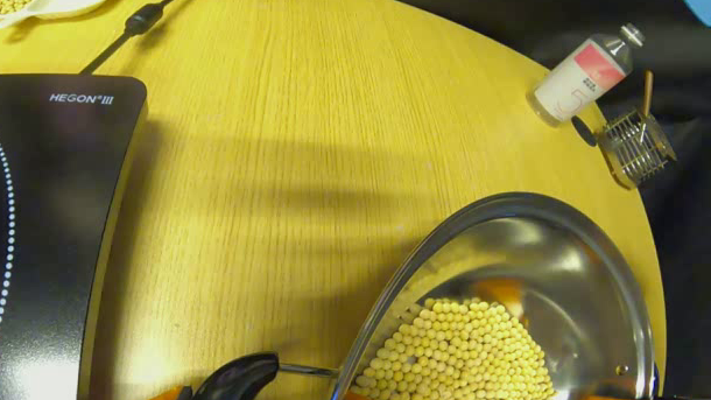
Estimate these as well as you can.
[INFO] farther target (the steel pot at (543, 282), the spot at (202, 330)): The steel pot at (543, 282).
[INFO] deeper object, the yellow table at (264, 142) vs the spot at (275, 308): The yellow table at (264, 142).
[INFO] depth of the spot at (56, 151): 12 cm.
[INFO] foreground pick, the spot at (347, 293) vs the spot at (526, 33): The spot at (347, 293).
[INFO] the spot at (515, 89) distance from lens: 41 cm.
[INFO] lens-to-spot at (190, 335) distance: 15 cm.
